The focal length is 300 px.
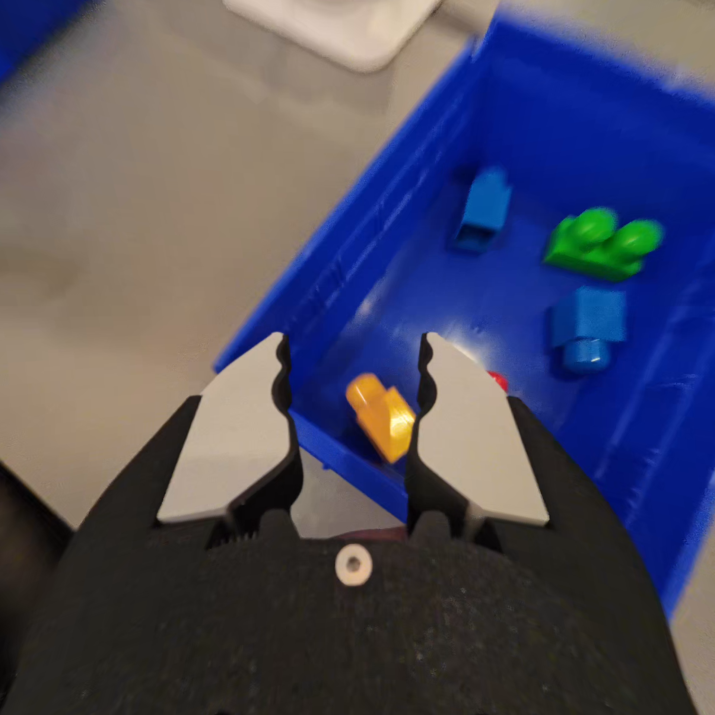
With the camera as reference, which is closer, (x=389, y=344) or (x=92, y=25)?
(x=389, y=344)

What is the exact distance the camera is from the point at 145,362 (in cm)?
25.4

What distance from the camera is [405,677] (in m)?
0.039

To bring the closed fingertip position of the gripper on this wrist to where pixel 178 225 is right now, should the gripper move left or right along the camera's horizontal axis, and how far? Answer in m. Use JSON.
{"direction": "left", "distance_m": 0.168}

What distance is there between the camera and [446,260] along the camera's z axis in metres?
0.263

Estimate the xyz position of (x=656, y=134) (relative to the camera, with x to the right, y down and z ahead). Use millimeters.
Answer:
(190, -142, 191)

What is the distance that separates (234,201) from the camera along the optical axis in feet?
0.941

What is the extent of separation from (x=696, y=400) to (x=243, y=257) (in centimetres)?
32.3

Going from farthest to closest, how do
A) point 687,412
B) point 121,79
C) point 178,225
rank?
point 121,79 → point 178,225 → point 687,412

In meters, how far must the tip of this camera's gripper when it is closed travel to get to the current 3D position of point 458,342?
0.133

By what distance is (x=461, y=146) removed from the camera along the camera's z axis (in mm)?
254

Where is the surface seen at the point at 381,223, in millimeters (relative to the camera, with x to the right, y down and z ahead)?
(16, -92, 206)

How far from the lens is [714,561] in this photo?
0.206 metres

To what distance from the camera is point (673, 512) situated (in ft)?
0.436

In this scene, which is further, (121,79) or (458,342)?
(121,79)

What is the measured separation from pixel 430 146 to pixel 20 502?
52.0 centimetres

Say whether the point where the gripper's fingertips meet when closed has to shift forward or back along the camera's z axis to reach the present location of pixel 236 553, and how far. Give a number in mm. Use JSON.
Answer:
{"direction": "back", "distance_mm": 93}

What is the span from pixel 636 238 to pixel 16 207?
546 mm

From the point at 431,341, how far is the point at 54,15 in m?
0.565

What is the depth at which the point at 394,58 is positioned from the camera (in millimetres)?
316

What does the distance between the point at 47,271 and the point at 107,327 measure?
8.7 cm

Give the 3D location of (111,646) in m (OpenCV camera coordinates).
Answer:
(-0.033, 0.039, 0.041)

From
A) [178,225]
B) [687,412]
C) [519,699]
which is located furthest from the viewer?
[178,225]

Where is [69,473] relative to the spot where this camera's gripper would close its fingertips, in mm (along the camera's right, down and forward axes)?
(-225, 101, 92)

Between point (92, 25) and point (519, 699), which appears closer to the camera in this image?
point (519, 699)

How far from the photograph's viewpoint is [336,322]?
23.3 centimetres

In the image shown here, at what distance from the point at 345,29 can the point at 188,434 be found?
44.6 centimetres
